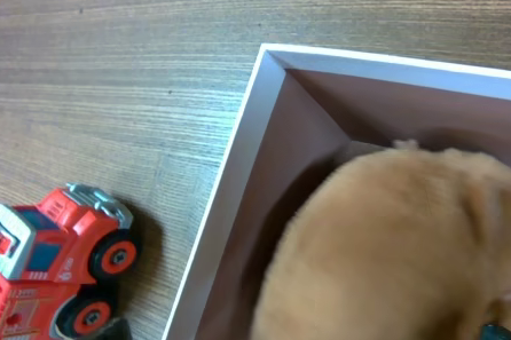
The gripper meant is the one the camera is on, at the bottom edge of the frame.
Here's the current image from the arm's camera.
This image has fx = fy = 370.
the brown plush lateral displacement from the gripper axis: Right: 3.1 centimetres.
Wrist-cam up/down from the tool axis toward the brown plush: Up.
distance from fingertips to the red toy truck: 18.2 centimetres.
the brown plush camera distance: 10.6 centimetres.
